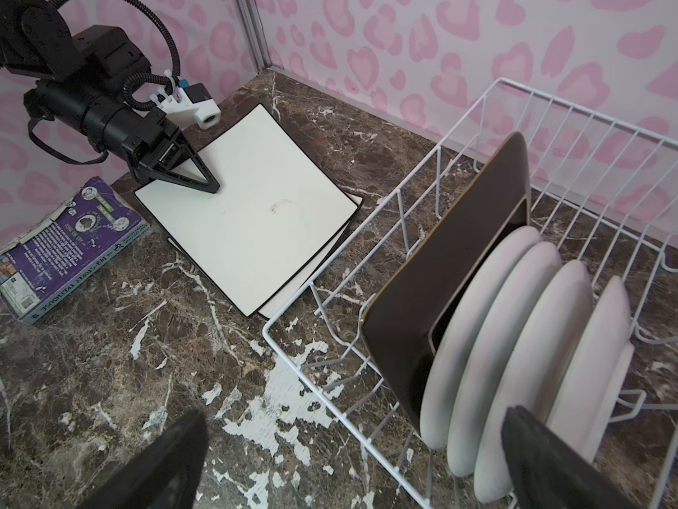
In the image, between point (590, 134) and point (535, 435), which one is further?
point (590, 134)

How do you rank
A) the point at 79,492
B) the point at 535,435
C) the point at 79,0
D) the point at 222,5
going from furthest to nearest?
the point at 222,5 → the point at 79,0 → the point at 79,492 → the point at 535,435

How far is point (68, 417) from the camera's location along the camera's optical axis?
37.5 centimetres

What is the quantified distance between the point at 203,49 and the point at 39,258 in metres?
0.466

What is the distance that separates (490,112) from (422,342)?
0.430 metres

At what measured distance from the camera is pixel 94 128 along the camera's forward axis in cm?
36.7

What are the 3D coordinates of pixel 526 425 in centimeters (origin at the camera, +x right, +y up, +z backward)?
(5.0, -4.2, -7.8)

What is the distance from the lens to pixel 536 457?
0.072m

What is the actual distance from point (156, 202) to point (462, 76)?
485 mm

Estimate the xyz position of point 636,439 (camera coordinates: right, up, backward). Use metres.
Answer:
(0.305, -0.176, -0.295)

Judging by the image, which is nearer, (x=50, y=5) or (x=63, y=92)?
(x=50, y=5)

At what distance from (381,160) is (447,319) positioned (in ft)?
1.241

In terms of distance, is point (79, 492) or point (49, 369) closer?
point (79, 492)

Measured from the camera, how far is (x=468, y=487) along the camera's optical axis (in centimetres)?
29.4

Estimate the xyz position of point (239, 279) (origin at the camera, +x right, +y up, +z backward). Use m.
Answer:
(-0.135, -0.033, -0.422)

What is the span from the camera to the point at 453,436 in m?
0.200

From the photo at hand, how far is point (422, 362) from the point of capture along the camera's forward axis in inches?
7.89

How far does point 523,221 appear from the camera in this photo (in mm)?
236

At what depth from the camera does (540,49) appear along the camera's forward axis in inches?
14.76

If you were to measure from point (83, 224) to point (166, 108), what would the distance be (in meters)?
0.235

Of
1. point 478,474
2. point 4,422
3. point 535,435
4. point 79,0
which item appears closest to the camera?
point 535,435

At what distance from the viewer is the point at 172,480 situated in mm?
81
